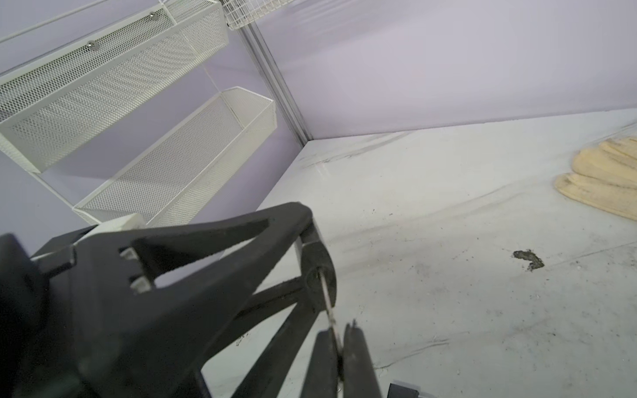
- the spot at (267, 269) camera distance (m): 0.100
- depth at the spot at (2, 125) (m): 0.303
- proximity winner the spot at (475, 386) vs the thin silver metal key located at (327, 299): thin silver metal key located at (327, 299)
